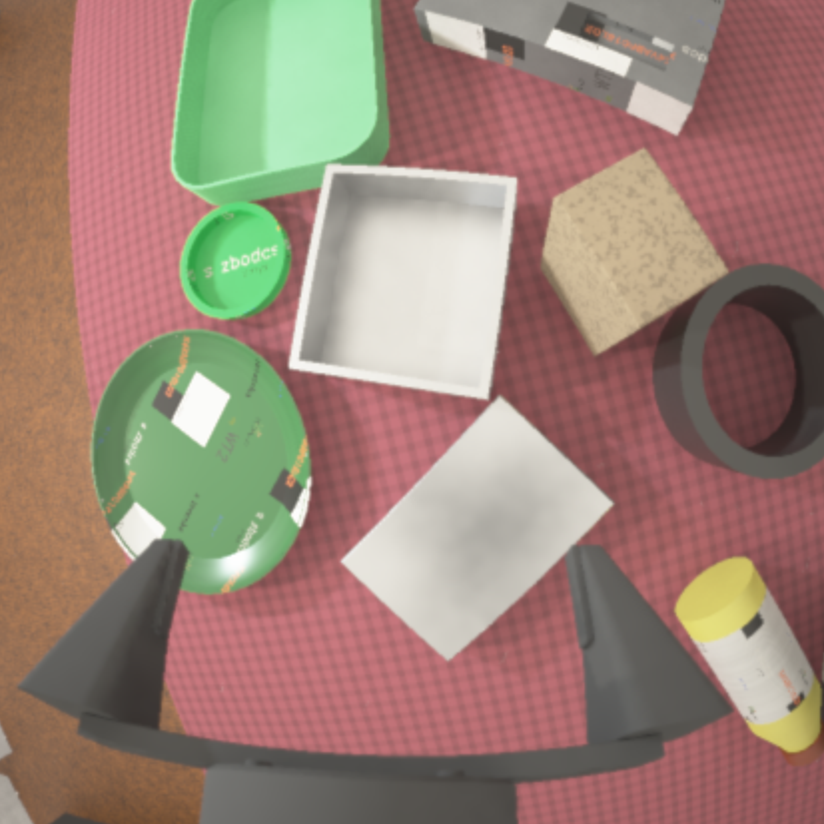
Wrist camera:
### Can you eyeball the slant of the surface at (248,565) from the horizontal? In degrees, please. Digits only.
36

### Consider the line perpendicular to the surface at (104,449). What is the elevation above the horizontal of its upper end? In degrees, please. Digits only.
52

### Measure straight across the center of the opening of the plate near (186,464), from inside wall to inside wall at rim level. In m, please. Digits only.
0.149

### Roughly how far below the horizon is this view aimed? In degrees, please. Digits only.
80

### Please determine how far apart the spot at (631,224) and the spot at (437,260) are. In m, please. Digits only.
0.124

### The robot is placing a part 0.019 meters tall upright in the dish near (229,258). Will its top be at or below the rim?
no

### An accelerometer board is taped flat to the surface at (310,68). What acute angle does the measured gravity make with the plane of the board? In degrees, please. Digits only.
90

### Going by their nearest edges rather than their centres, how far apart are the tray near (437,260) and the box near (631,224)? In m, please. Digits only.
0.016

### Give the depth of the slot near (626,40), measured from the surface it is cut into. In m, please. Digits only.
0.006

